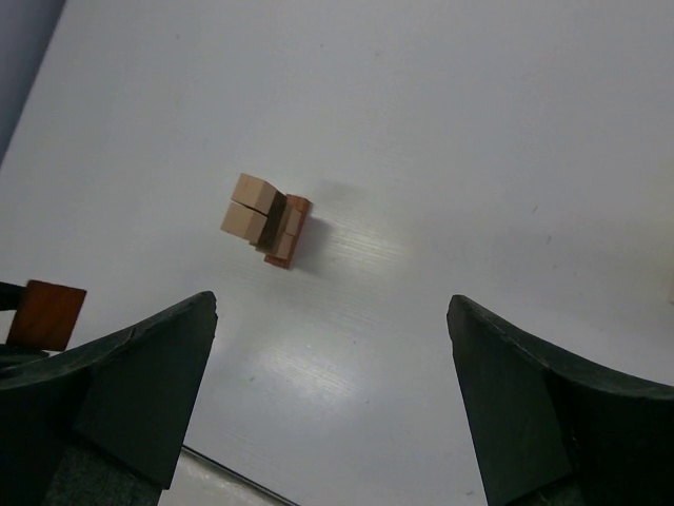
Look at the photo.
Would pulling the tan cube at pixel (244, 221) toward the reddish-brown block at pixel (43, 324) mean dragging it to the right in the image? Answer in JSON.
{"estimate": "no"}
If the camera may only move in a straight line, which of the reddish-brown block at pixel (43, 324) or the tan cube at pixel (244, 221) is the longer trip to bump? Answer in JSON.
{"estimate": "the tan cube"}
With two side-by-side cameras at this spot, which would have the bigger pixel offset between views: the tan cube at pixel (244, 221) or the reddish-brown block at pixel (43, 324)? Answer in JSON.
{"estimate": "the reddish-brown block"}
For the tan cube at pixel (244, 221) to have a larger x coordinate than the reddish-brown block at pixel (43, 324), which way must the x-axis increase across the image: right or left? Answer in JSON.
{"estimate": "right"}
